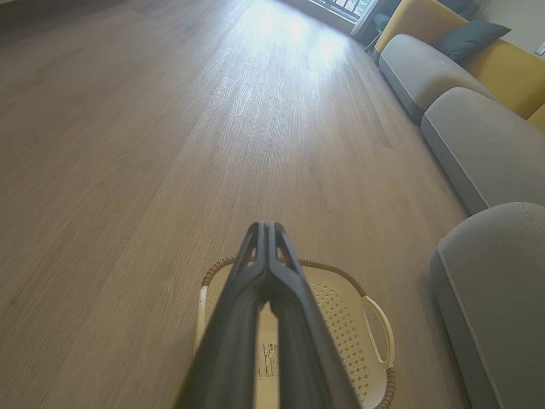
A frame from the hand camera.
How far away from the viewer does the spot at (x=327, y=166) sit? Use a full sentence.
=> The distance between the lens and the spot at (x=327, y=166) is 105.2 cm.
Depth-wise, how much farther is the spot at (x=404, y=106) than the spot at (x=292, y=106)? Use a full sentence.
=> From the camera, the spot at (x=404, y=106) is more distant than the spot at (x=292, y=106) by 61.3 cm.
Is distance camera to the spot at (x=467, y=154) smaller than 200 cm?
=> Yes.
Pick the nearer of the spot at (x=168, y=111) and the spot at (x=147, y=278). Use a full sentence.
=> Of the spot at (x=168, y=111) and the spot at (x=147, y=278), the camera is closer to the spot at (x=147, y=278).
